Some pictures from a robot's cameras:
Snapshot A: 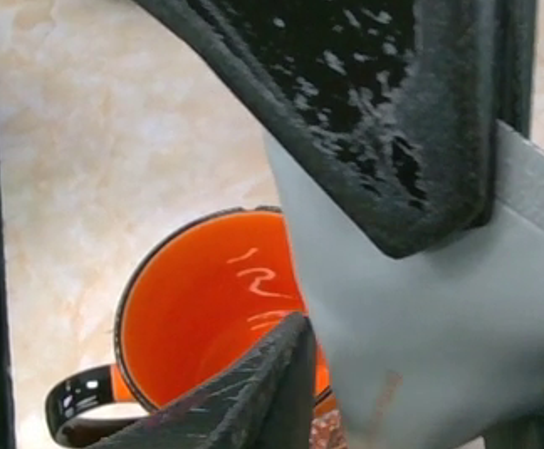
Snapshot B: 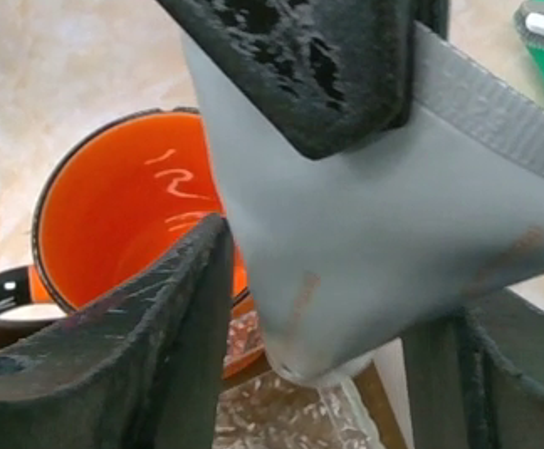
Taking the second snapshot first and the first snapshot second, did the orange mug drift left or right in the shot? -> right
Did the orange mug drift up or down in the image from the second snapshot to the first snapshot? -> down
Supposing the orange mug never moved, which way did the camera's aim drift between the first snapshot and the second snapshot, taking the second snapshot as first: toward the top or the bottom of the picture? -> the top
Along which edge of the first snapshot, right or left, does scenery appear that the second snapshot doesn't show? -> left
